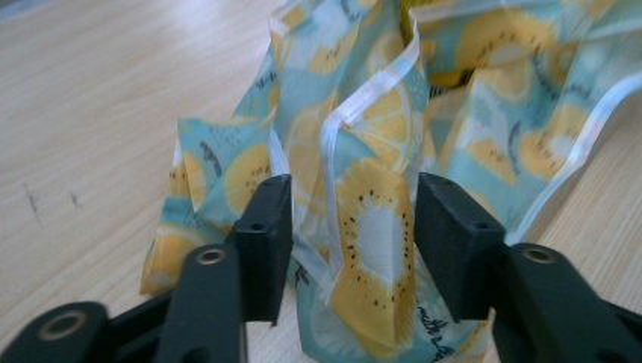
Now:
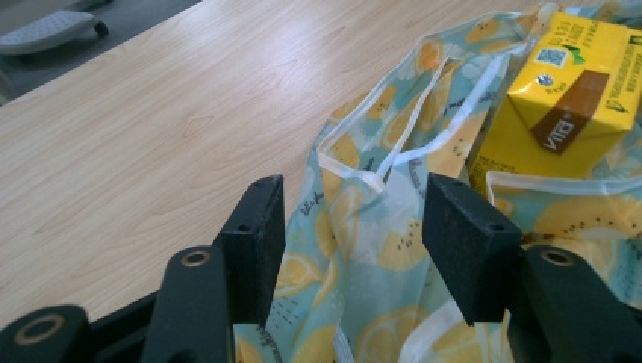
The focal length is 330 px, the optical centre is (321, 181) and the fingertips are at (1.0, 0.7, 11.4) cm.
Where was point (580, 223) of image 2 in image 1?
[489, 43]
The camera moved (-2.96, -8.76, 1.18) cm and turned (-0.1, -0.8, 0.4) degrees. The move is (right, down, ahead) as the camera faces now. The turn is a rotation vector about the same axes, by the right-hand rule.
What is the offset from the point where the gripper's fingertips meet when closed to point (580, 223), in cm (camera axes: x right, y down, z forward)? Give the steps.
In image 1: (489, 43)
Lens distortion: small
With the camera's turn undone = (489, 43) rotated by (0.1, 0.8, -0.4) degrees = (494, 40)
Parallax in y = 40 - 223 = -183 px
Pixels from centre = 40 - 181 = -141 px
Depth = (focal length × move down - pixels from centre × move ahead) / parallax = (330 × (-8.76) - (-141) × 1.18) / (-183) = (-2890.8 - (-166.38)) / (-183) = -2724.42 / (-183) = 14.9 cm
Right of the camera ≈ 11.9 cm
Down from the camera ≈ 1.9 cm
Offset = (right, down, depth) - fingertips = (11.9, 1.9, 14.9) - (1.0, 0.7, 11.4) = (10.9, 1.2, 3.5) cm
Is that point where the fingertips would close? no
